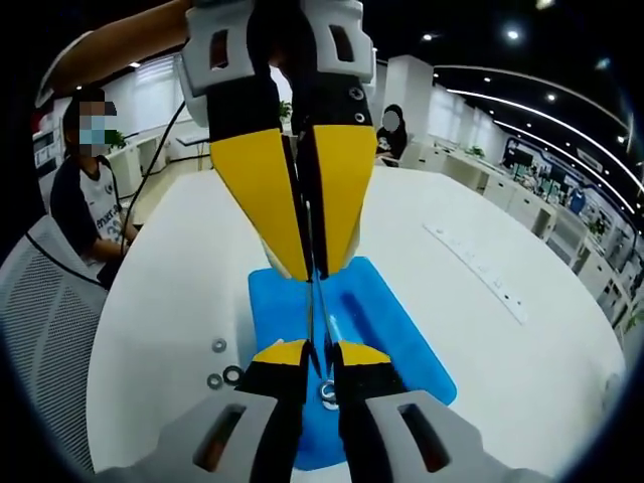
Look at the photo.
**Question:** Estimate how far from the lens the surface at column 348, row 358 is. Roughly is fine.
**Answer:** Relative to the camera, the surface at column 348, row 358 sits at a depth of 8 centimeters.

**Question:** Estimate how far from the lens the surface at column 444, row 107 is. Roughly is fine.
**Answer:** Relative to the camera, the surface at column 444, row 107 sits at a depth of 363 centimeters.

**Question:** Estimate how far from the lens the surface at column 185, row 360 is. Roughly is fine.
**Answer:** Relative to the camera, the surface at column 185, row 360 sits at a depth of 15 centimeters.

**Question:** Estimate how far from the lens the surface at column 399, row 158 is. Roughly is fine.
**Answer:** Relative to the camera, the surface at column 399, row 158 sits at a depth of 208 centimeters.

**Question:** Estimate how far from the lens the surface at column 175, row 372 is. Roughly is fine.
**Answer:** Relative to the camera, the surface at column 175, row 372 sits at a depth of 13 centimeters.

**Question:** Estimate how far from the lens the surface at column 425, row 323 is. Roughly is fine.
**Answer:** Relative to the camera, the surface at column 425, row 323 sits at a depth of 22 centimeters.

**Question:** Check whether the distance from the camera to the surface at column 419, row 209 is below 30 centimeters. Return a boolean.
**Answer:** false

